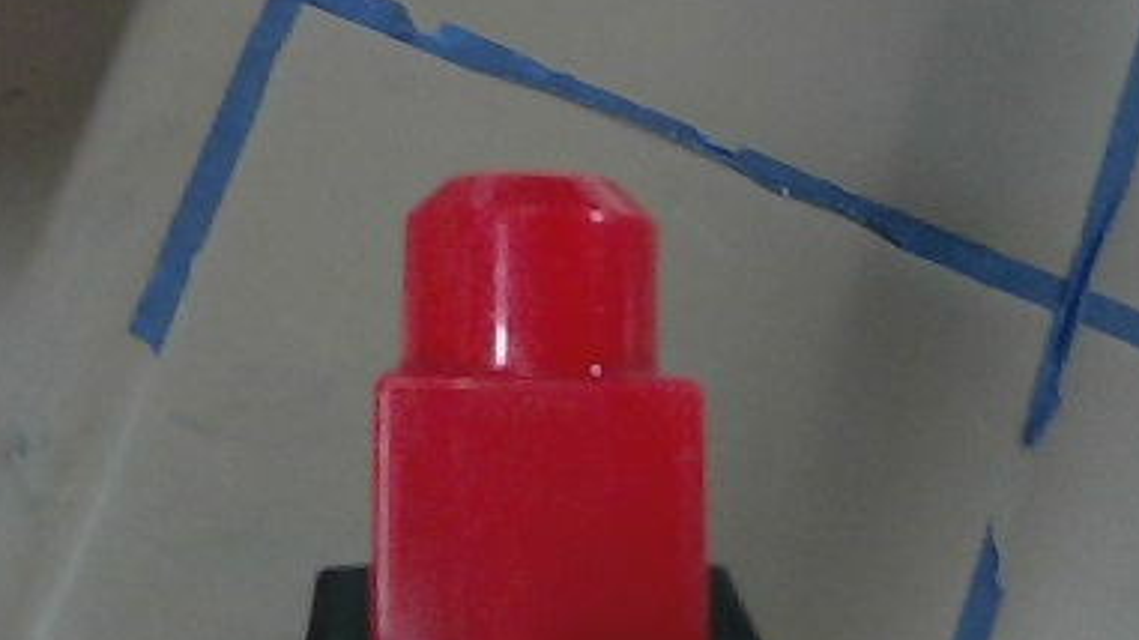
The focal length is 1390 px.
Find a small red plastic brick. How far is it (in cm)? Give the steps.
Position in the image: (536, 444)
Edge pixels: (378, 485), (704, 485)
Apparent size = 704 - 378 = 326 px
True size: about 3.1 cm
Distance from the camera = focal length * true size / apparent size = 1390 * 3.1 / 326 = 13.2 cm
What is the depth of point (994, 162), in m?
0.391
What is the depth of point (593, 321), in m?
0.139
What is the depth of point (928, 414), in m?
0.383
